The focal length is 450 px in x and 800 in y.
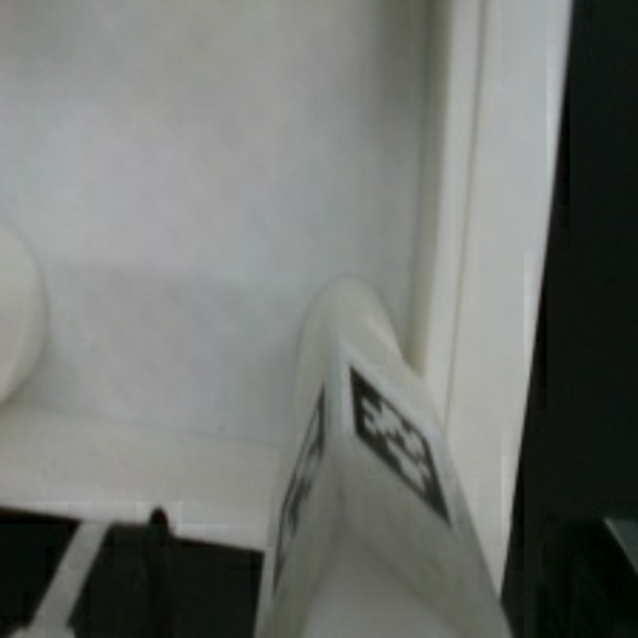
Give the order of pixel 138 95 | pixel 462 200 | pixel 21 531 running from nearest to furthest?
pixel 462 200, pixel 138 95, pixel 21 531

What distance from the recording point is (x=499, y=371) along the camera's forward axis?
4.74 inches

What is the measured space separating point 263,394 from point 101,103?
7.0cm

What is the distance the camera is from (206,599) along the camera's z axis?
163 mm

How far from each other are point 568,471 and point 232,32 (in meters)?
0.136

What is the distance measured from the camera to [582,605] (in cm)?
7.3

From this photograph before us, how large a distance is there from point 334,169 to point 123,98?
0.064 meters

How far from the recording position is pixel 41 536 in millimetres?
158

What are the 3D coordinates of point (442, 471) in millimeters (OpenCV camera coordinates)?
(25, 18, 94)

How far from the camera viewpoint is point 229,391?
14.9cm

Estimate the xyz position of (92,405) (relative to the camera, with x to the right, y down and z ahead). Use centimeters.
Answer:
(-7.7, 1.7, 15.0)

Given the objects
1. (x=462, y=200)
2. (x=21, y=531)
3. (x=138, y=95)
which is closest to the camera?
(x=462, y=200)

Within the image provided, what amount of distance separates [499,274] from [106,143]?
11.6 cm

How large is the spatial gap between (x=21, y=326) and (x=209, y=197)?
0.061 m

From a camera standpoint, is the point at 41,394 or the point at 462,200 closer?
the point at 462,200

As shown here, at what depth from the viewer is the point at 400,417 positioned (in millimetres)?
96

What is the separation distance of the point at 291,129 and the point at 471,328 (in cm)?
6.2

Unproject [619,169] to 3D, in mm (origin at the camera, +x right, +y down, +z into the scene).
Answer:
(92, -25, 140)

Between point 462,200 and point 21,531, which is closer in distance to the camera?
point 462,200

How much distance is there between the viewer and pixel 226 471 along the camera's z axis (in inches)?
5.44

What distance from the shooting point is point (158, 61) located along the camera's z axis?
0.133 m

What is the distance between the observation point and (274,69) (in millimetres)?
134
